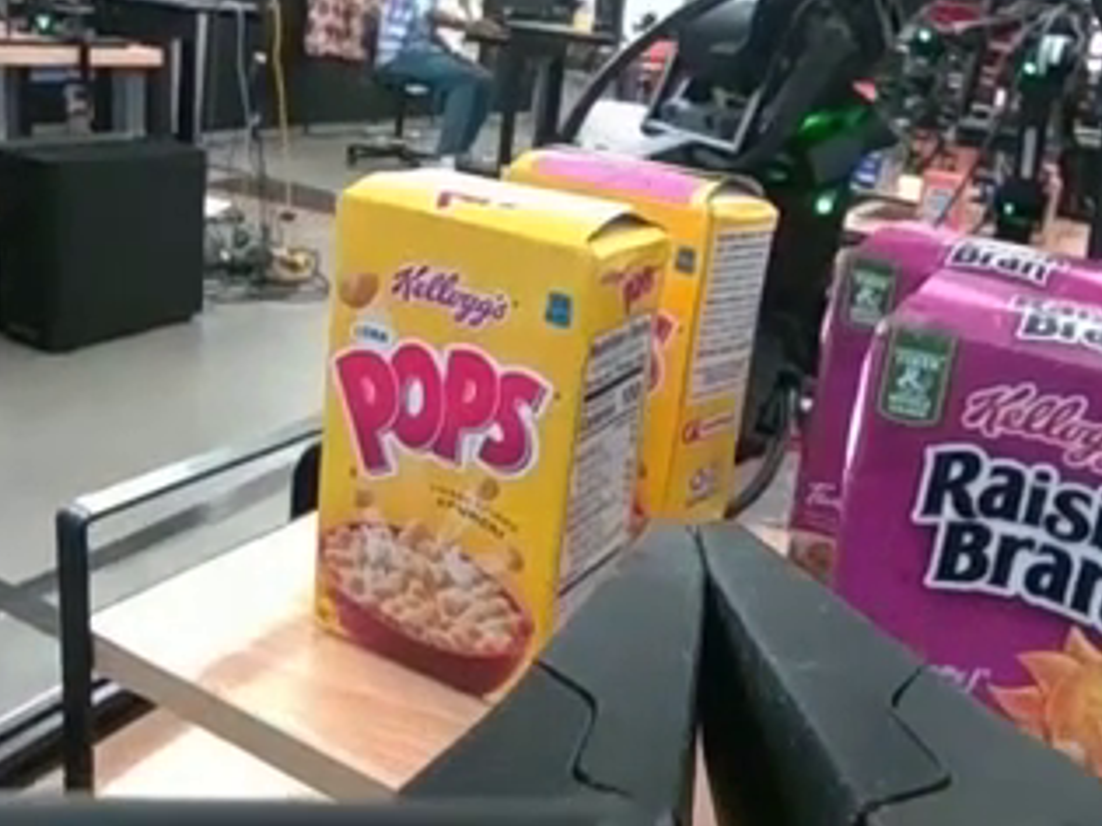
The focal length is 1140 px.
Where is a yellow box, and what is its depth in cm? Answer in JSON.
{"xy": [498, 278], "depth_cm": 26.7}
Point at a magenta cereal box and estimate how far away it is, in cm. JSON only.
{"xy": [1072, 442], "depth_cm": 21.6}
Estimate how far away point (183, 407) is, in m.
3.134
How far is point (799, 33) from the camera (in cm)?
44.3
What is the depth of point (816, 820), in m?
0.067
